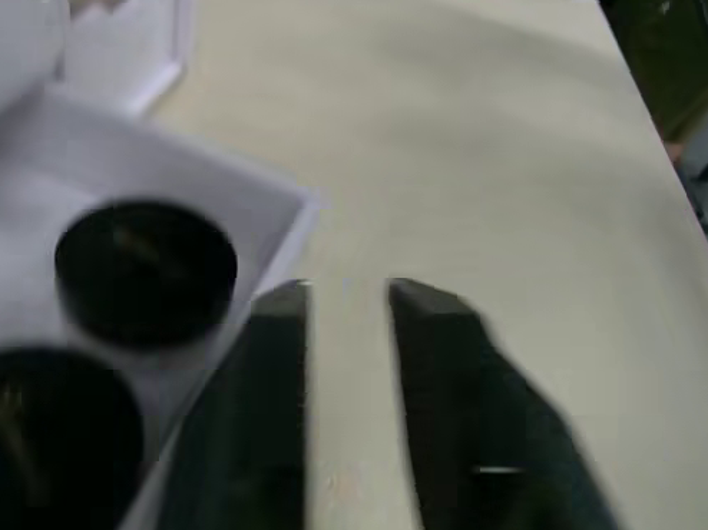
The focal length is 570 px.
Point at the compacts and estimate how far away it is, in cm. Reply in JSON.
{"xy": [145, 270], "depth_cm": 16.0}
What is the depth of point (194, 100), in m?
0.31
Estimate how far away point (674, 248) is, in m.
0.30
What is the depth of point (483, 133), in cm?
35.0
